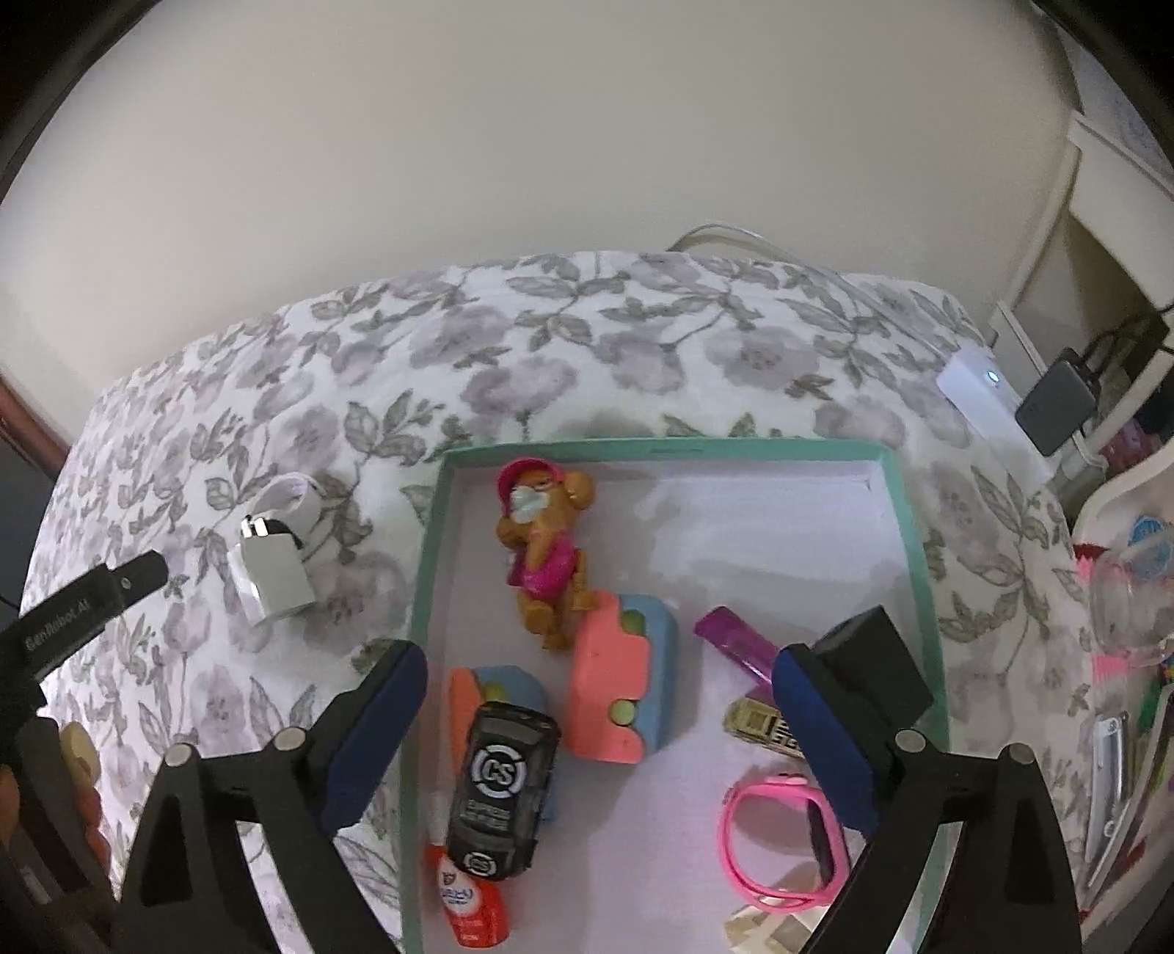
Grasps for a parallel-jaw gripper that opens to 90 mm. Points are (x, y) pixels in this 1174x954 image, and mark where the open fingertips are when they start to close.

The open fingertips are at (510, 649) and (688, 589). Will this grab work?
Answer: Yes

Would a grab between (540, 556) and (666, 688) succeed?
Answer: No

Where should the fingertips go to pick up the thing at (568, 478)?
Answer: [[484, 613], [634, 565]]

